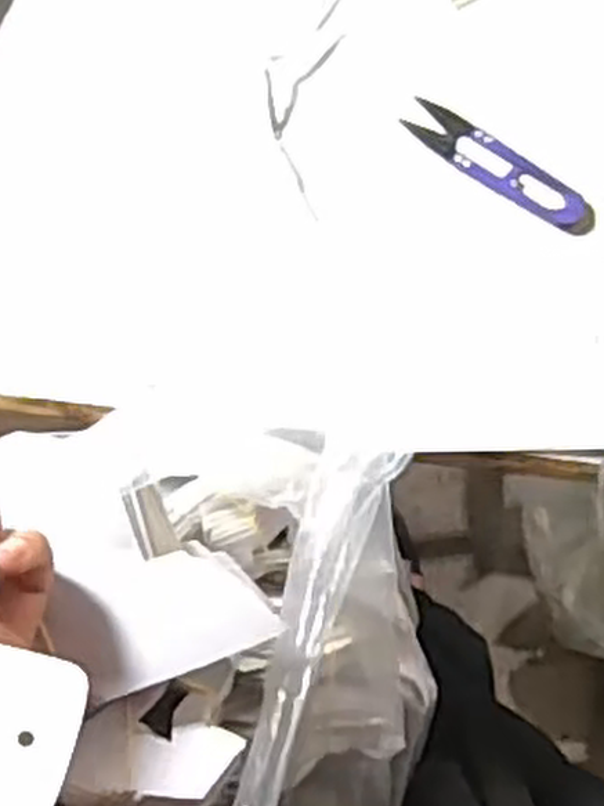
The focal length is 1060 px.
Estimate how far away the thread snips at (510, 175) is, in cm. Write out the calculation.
Edges: (406, 118), (590, 233)
True size ~ 11.1 cm
Size in pixels = sqrt((590 - 406)**2 + (233 - 118)**2) = 217 px
Depth = focal length * true size / size in pixels = 1060 * 11.1 / 217 = 54.2 cm
